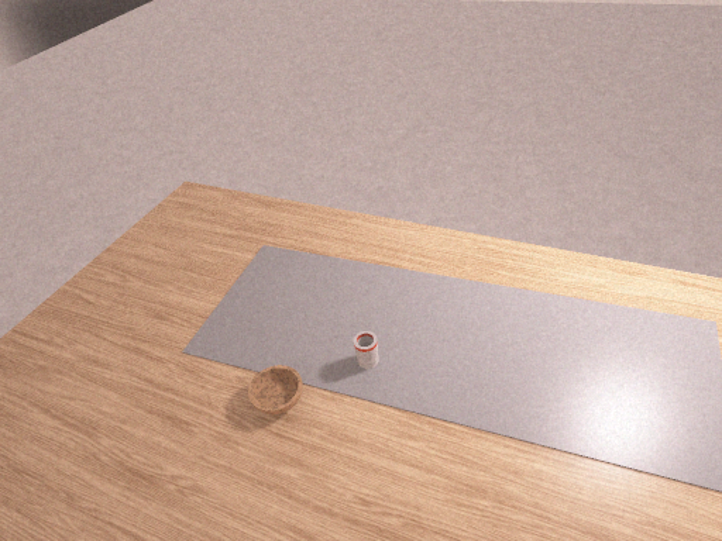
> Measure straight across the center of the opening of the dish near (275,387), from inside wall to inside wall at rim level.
2.3 inches.
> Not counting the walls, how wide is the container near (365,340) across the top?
0.9 inches.
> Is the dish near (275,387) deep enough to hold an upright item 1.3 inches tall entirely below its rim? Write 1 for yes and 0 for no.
0
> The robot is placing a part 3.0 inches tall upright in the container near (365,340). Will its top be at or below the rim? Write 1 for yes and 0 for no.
0
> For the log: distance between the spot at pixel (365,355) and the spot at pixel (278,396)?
4.7 inches.
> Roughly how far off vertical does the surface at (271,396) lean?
90 degrees.
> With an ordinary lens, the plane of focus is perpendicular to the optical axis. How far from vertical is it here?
42 degrees.
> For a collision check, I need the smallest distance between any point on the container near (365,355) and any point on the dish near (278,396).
2.9 inches.
